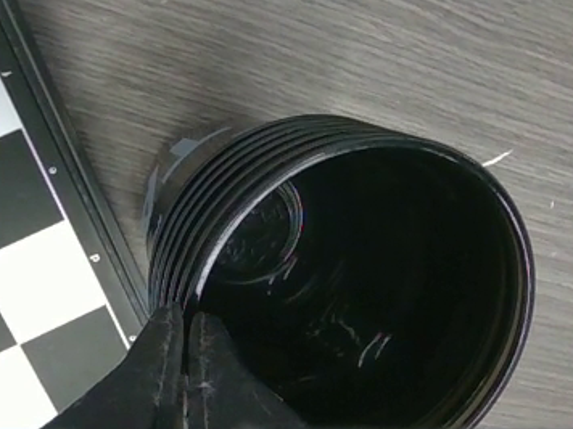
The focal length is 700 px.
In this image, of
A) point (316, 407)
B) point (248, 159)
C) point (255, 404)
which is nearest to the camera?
point (255, 404)

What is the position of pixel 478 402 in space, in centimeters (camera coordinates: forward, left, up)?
(17.9, -4.7, -4.7)

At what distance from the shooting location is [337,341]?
0.685 feet

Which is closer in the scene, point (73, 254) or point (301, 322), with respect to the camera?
point (301, 322)

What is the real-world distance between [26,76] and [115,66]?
0.04 metres

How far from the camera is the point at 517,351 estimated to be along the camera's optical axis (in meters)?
0.18

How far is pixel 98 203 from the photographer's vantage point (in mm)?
238

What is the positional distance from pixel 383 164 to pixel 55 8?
0.13 m

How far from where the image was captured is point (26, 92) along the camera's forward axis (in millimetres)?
223

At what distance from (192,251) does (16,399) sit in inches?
5.51

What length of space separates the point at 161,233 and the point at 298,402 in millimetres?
64

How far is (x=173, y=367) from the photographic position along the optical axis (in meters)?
0.11

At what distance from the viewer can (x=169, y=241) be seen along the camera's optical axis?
0.526 feet

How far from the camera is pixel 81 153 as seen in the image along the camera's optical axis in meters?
0.23

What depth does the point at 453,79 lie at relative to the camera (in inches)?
11.86

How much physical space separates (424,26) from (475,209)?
13.3 cm

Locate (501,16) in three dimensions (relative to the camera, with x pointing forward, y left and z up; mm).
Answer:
(302, -86, 81)

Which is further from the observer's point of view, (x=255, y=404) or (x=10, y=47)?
(x=10, y=47)

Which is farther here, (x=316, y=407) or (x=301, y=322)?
(x=301, y=322)

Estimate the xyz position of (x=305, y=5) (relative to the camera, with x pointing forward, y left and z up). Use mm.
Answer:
(271, -6, 79)

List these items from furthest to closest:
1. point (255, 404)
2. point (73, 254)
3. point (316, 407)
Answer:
point (73, 254) → point (316, 407) → point (255, 404)

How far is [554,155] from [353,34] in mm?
114

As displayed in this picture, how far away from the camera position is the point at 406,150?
0.17 meters
